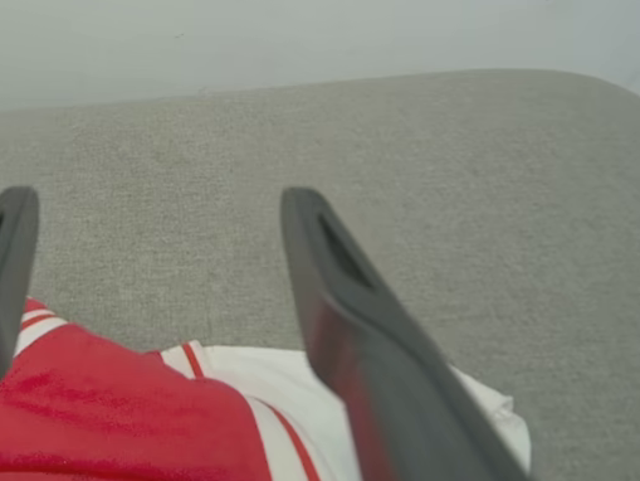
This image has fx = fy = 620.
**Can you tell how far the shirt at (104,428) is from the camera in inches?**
7.8 inches.

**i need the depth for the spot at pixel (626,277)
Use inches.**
13.3 inches.

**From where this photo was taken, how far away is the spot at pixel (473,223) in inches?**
14.0 inches.

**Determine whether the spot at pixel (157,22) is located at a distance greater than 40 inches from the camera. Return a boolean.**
False

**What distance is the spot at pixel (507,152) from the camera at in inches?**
16.2 inches.

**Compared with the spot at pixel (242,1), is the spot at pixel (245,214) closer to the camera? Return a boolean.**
True

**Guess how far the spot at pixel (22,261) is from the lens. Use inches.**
3.5 inches.

